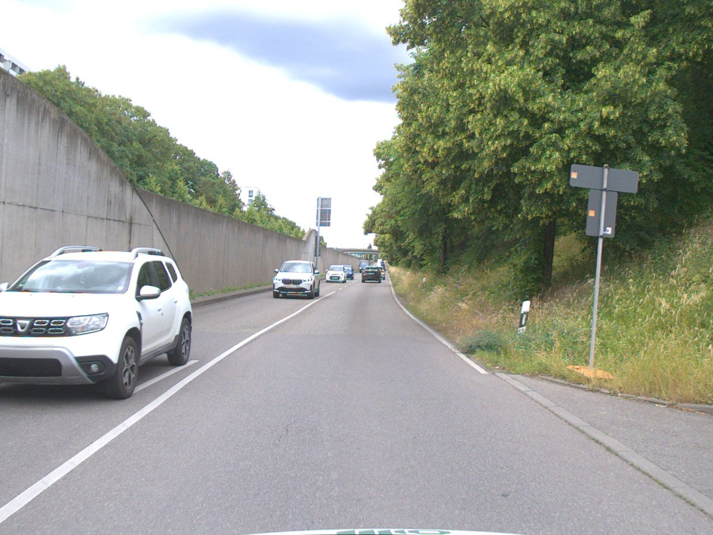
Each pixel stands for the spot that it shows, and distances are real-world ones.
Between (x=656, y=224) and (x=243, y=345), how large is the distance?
12.1 meters

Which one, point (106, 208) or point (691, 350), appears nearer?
point (691, 350)

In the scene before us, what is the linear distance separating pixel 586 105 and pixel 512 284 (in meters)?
5.87

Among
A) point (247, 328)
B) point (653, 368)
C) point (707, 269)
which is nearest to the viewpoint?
point (653, 368)

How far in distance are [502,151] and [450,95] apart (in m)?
2.15

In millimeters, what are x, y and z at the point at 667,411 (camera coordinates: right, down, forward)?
(3457, 1529, 8010)

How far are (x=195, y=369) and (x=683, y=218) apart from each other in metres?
12.4

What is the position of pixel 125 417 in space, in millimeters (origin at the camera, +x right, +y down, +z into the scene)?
(-2271, 1408, 7088)

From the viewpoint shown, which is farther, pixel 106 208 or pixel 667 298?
pixel 106 208

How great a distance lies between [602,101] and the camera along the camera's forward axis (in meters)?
14.3

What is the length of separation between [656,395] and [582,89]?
29.6 feet

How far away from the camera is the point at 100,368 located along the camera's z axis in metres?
8.11

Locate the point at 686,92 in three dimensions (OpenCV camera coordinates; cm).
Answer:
(837, -424, 1823)

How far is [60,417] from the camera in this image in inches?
275

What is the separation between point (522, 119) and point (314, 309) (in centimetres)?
1224

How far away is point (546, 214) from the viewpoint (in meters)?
15.4

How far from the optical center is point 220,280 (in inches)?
1267

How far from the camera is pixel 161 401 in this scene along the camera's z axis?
787 centimetres

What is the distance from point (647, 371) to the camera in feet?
30.7

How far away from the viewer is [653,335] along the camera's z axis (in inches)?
457

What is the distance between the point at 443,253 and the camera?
38.2 m

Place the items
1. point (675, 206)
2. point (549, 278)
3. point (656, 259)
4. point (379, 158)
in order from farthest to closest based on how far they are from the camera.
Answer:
point (379, 158)
point (675, 206)
point (549, 278)
point (656, 259)
